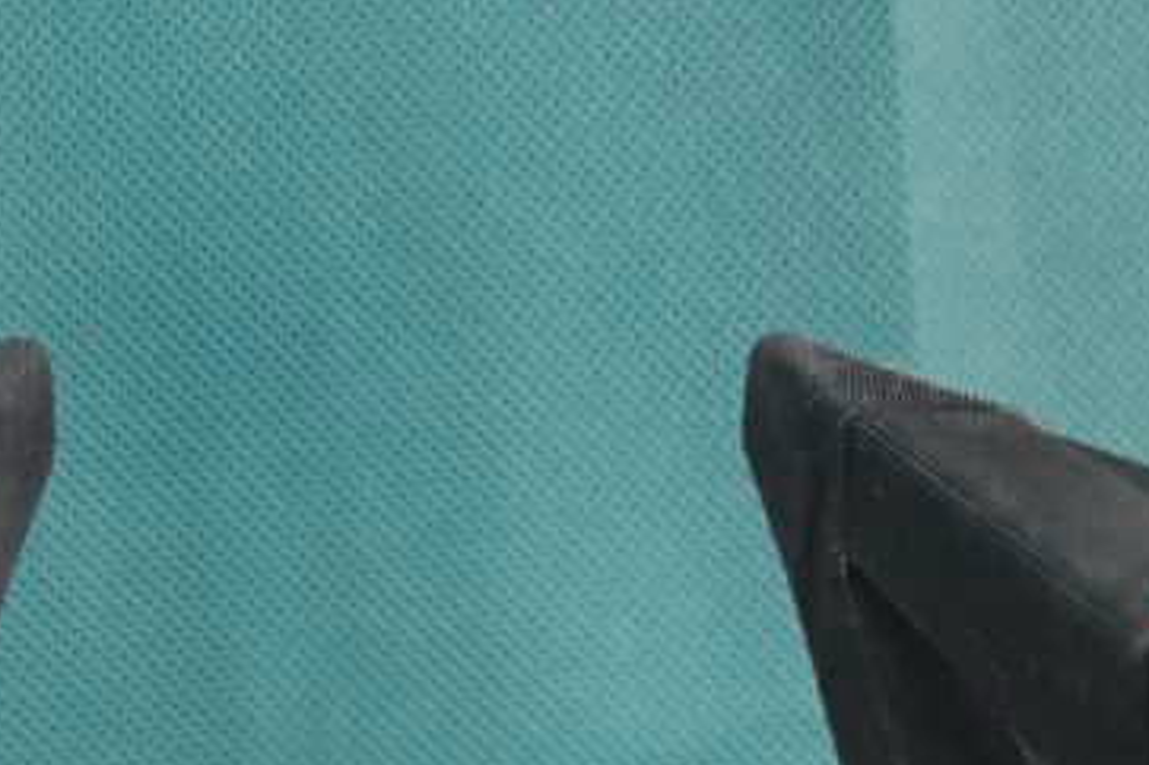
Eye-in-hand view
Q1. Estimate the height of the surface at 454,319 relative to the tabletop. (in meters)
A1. Around 0.000 m.

